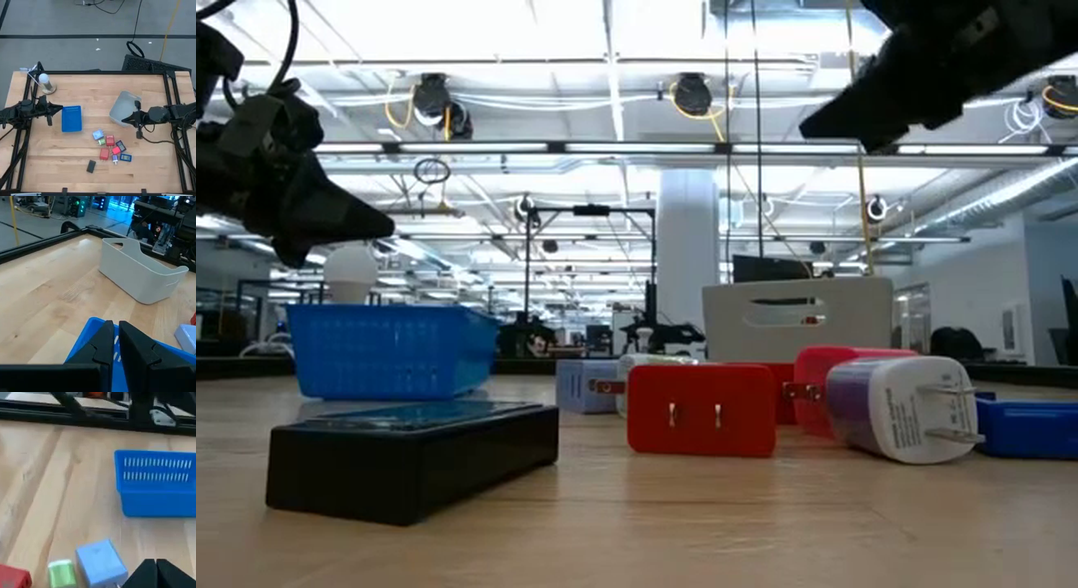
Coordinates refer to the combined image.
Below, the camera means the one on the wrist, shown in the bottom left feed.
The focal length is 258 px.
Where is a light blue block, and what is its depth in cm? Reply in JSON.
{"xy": [101, 564], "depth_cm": 28.9}
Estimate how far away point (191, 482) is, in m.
0.45
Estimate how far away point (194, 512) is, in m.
0.39
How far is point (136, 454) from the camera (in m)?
0.42
